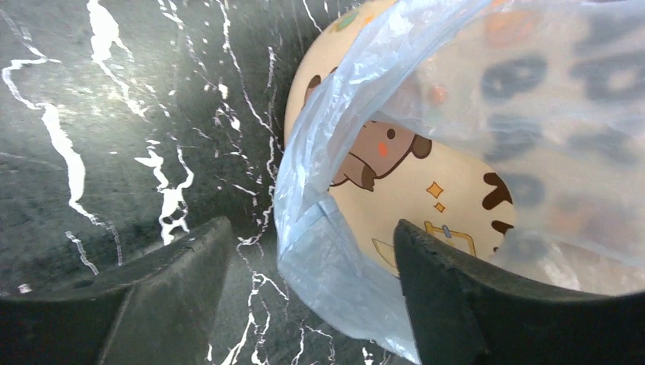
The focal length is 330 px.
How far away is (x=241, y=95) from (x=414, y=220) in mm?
141

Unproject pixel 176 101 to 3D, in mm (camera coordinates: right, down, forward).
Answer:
(-82, -49, 192)

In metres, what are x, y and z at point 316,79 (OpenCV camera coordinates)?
(0.000, -0.065, 0.202)

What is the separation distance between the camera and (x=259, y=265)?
23.8 centimetres

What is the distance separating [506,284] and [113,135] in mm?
187

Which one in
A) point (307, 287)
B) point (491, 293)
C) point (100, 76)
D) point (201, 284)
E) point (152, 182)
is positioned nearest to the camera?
point (491, 293)

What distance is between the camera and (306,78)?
0.21m

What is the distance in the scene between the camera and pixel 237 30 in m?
0.21

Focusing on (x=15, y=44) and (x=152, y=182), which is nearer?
(x=15, y=44)

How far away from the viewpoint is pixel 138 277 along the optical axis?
80 mm

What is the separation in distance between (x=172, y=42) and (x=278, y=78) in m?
0.07

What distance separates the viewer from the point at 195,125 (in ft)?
0.66

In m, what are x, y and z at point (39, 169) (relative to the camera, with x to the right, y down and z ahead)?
(-0.133, -0.008, 0.156)

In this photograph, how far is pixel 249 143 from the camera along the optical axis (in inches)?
8.82

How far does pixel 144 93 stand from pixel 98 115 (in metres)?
0.03

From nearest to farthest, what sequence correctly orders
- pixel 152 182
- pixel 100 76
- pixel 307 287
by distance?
1. pixel 307 287
2. pixel 100 76
3. pixel 152 182

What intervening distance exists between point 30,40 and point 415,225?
194mm

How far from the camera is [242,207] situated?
22.5 centimetres

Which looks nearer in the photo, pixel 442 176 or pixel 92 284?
pixel 92 284

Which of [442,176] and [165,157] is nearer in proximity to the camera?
[442,176]

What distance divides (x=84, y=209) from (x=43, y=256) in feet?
0.09

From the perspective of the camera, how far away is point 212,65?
0.666ft

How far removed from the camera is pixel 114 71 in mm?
171
